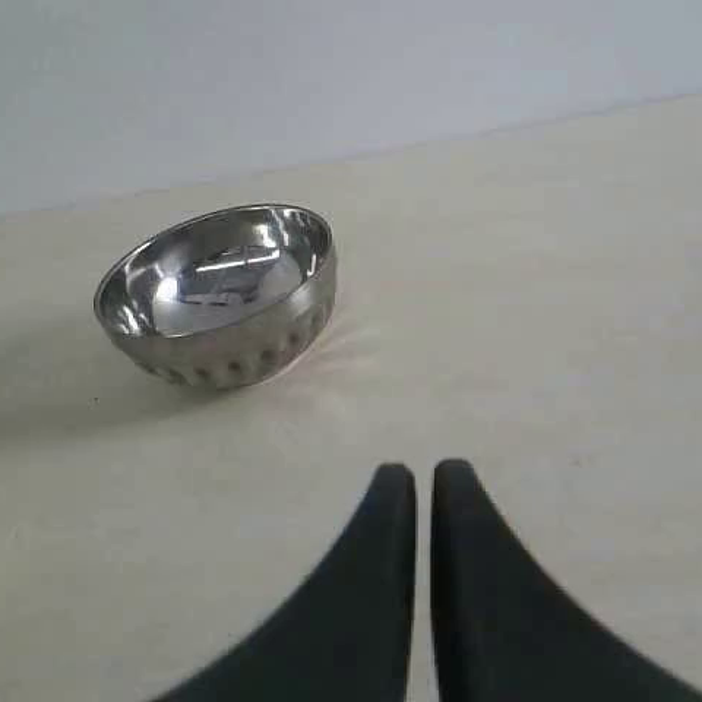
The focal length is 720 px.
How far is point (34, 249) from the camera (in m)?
0.62
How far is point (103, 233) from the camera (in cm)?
62.4
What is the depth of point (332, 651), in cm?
6.6
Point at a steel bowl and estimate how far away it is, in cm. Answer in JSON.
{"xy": [224, 296], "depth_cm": 46.3}
